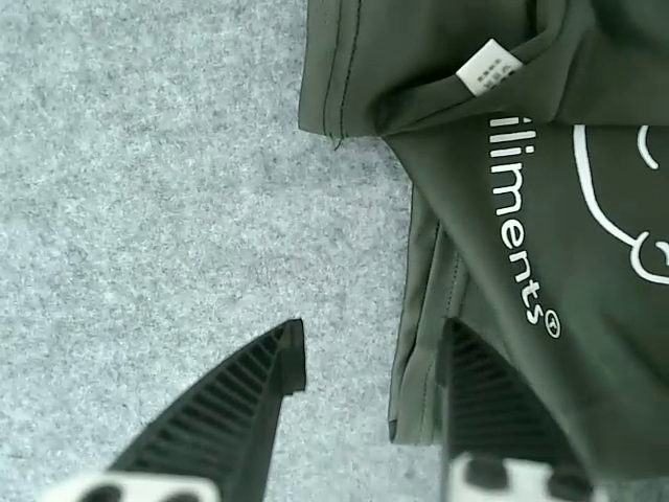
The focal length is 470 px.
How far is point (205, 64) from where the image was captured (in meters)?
0.193

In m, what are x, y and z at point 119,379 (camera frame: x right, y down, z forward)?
(-0.107, 0.064, 0.237)

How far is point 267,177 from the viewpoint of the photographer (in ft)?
0.668

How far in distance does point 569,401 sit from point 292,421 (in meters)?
0.127

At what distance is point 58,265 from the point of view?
0.222m

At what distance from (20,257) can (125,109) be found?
0.089 metres

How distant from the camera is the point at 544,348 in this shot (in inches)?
7.41

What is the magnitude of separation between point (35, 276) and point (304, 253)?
0.129 metres

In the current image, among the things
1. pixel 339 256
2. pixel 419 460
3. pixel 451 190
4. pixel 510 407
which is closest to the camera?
pixel 510 407

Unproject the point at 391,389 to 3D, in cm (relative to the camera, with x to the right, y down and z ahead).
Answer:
(2.8, 6.6, 22.8)

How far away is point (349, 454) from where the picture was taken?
24.0cm

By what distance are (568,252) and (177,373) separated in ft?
0.620

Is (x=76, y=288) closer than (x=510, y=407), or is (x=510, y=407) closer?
(x=510, y=407)

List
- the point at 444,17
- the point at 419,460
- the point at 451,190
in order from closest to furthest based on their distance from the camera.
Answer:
1. the point at 444,17
2. the point at 451,190
3. the point at 419,460

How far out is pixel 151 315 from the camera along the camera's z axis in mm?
226

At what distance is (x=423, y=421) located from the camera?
0.760 feet

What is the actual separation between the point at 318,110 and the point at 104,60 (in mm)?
93

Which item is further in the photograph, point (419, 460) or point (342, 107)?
point (419, 460)

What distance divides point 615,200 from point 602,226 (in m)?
0.011

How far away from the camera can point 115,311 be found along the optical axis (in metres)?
0.227

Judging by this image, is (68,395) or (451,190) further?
(68,395)

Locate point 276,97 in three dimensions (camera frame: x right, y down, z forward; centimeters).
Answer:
(-2.3, -6.3, 19.4)

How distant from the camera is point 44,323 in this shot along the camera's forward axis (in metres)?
0.231
